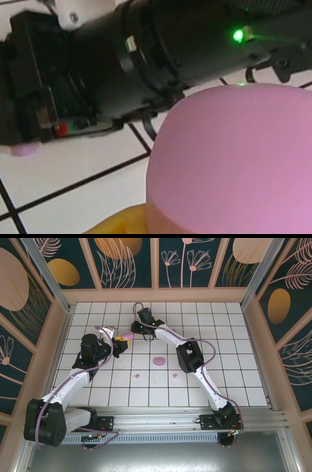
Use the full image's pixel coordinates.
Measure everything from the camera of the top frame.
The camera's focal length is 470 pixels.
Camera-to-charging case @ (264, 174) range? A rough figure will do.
roughly 74 millimeters
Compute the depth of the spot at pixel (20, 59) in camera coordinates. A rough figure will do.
roughly 250 millimeters
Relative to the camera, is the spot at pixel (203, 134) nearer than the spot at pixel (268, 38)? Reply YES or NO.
YES
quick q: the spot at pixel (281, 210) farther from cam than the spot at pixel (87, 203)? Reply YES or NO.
NO
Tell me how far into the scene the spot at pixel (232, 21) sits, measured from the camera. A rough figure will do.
roughly 214 millimeters
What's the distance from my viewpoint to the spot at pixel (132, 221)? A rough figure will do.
roughly 85 millimeters
